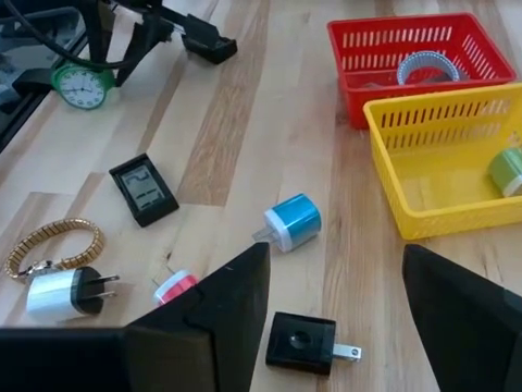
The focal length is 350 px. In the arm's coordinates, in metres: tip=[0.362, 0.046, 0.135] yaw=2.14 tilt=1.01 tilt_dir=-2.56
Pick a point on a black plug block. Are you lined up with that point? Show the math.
Black plug block: at (302, 340)
Going straight down, the gripper lands at: (324, 352)
Gap right in the image ≈ -0.012 m
Gap up in the image ≈ 0.007 m
Image right, in the arm's axes = (cos(yaw), sin(yaw)) = (cos(2.14), sin(2.14)) = (-0.539, 0.842)
Image up, in the arm's axes = (-sin(yaw), cos(yaw)) = (-0.842, -0.539)
Move = gap right * image right + gap up * image up = -0.012 * (-0.539, 0.842) + 0.007 * (-0.842, -0.539) = (0.001, -0.014) m
Goal = tip + move = (0.362, 0.046) + (0.001, -0.014) = (0.363, 0.032) m
Length of the move = sqrt(0.001^2 + (-0.014)^2) = 0.014 m
Lined up (within 0.02 m)? 0.014 < 0.02, so yes
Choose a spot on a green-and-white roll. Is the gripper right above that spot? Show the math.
Green-and-white roll: at (519, 172)
Going straight down, the gripper lands at: (324, 352)
Gap right in the image ≈ 0.157 m
Gap up in the image ≈ 0.131 m
Image right, in the arm's axes = (cos(yaw), sin(yaw)) = (cos(2.14), sin(2.14)) = (-0.539, 0.842)
Image up, in the arm's axes = (-sin(yaw), cos(yaw)) = (-0.842, -0.539)
Move = gap right * image right + gap up * image up = 0.157 * (-0.539, 0.842) + 0.131 * (-0.842, -0.539) = (-0.195, 0.062) m
Goal = tip + move = (0.362, 0.046) + (-0.195, 0.062) = (0.167, 0.108) m
Length of the move = sqrt((-0.195)^2 + 0.062^2) = 0.205 m
Lined up (within 0.02 m)? 0.205 >= 0.02, so no
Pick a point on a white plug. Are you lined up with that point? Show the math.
White plug: at (62, 289)
Going straight down, the gripper lands at: (324, 352)
Gap right in the image ≈ -0.171 m
Gap up in the image ≈ 0.039 m
Image right, in the arm's axes = (cos(yaw), sin(yaw)) = (cos(2.14), sin(2.14)) = (-0.539, 0.842)
Image up, in the arm's axes = (-sin(yaw), cos(yaw)) = (-0.842, -0.539)
Move = gap right * image right + gap up * image up = -0.171 * (-0.539, 0.842) + 0.039 * (-0.842, -0.539) = (0.059, -0.165) m
Goal = tip + move = (0.362, 0.046) + (0.059, -0.165) = (0.421, -0.119) m
Length of the move = sqrt(0.059^2 + (-0.165)^2) = 0.175 m
Lined up (within 0.02 m)? 0.175 >= 0.02, so no
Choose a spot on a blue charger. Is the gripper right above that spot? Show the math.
Blue charger: at (294, 221)
Going straight down, the gripper lands at: (324, 352)
Gap right in the image ≈ -0.019 m
Gap up in the image ≈ 0.089 m
Image right, in the arm's axes = (cos(yaw), sin(yaw)) = (cos(2.14), sin(2.14)) = (-0.539, 0.842)
Image up, in the arm's axes = (-sin(yaw), cos(yaw)) = (-0.842, -0.539)
Move = gap right * image right + gap up * image up = -0.019 * (-0.539, 0.842) + 0.089 * (-0.842, -0.539) = (-0.065, -0.064) m
Goal = tip + move = (0.362, 0.046) + (-0.065, -0.064) = (0.297, -0.018) m
Length of the move = sqrt((-0.065)^2 + (-0.064)^2) = 0.091 m
Lined up (within 0.02 m)? 0.091 >= 0.02, so no
